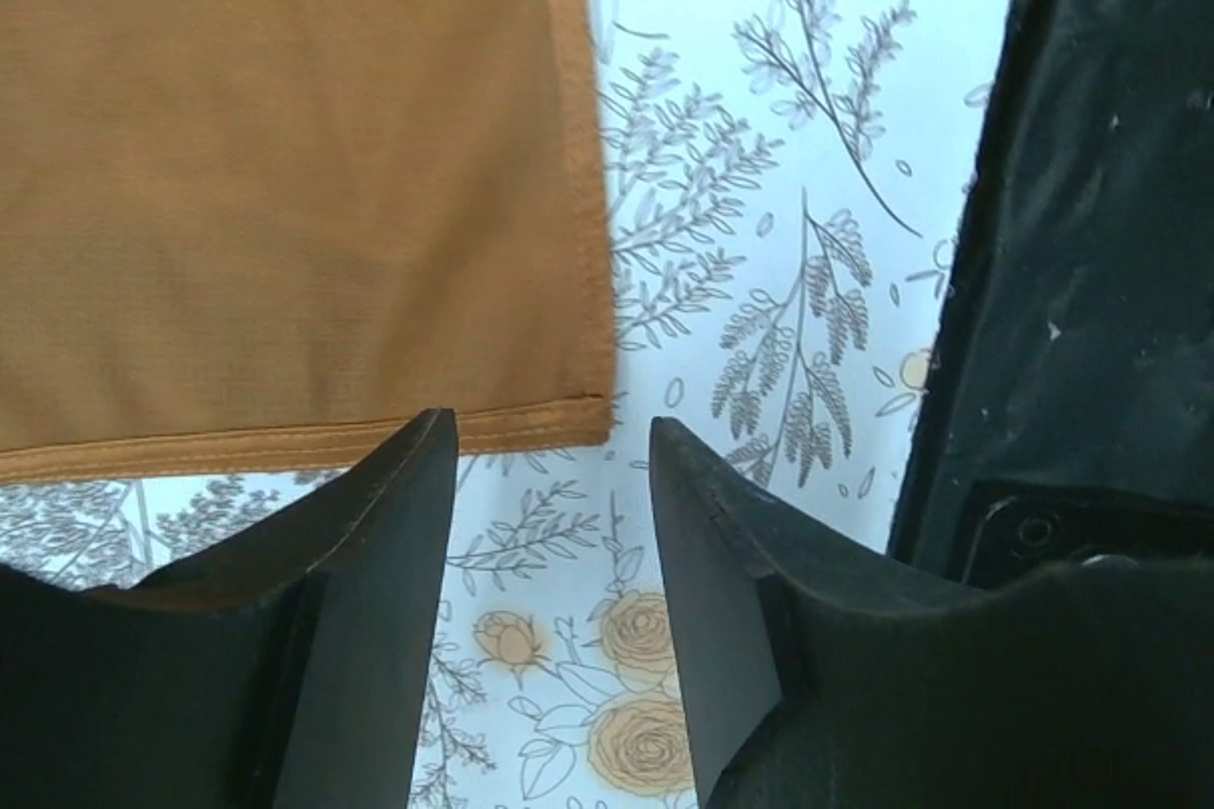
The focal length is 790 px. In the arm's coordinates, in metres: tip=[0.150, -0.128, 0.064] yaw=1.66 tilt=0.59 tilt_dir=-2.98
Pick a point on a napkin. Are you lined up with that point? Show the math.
Napkin: at (233, 149)
Spot straight below the gripper: (561, 351)
Error right in the image ≈ -0.079 m
Error up in the image ≈ 0.048 m
Image right, in the arm's axes = (cos(yaw), sin(yaw)) = (cos(1.66), sin(1.66)) = (-0.089, 0.996)
Image up, in the arm's axes = (-sin(yaw), cos(yaw)) = (-0.996, -0.089)
Move = error right × image right + error up × image up = -0.079 × (-0.089, 0.996) + 0.048 × (-0.996, -0.089) = (-0.041, -0.083) m
New position = tip + move = (0.150, -0.128) + (-0.041, -0.083) = (0.109, -0.211) m
Length of the move = √((-0.041)² + (-0.083)²) = 0.093 m
Lined up (within 0.02 m)? 0.093 ≥ 0.02, so no
